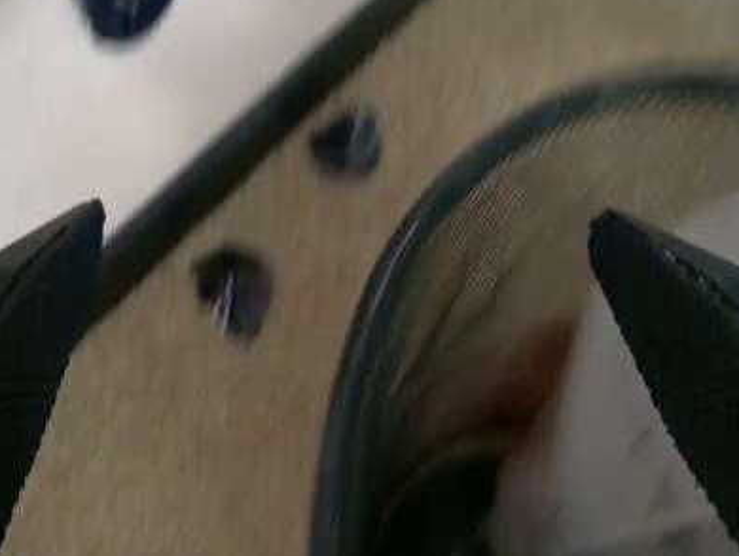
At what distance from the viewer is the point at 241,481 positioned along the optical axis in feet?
1.28

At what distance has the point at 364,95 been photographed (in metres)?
0.48

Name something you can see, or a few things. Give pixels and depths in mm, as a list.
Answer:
- black baseboard [357, 29]: 469 mm

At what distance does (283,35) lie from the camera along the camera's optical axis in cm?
41.6

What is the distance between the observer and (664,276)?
0.350ft

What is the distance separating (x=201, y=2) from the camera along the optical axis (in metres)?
0.34

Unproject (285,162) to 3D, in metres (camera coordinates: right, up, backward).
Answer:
(-0.064, 0.066, -0.459)

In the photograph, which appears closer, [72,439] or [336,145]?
[72,439]

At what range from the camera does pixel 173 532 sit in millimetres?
376

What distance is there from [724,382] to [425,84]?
0.42m

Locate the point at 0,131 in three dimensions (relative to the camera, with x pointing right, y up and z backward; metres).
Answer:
(-0.181, 0.053, -0.278)

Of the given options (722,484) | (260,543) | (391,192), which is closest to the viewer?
(722,484)

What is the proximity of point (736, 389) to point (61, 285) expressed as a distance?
0.10m

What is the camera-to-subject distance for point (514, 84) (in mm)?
498

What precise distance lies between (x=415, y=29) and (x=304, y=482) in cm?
28.6

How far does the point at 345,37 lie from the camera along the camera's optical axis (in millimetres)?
464

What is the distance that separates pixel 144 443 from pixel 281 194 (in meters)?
0.16

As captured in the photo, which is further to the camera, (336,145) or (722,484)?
(336,145)
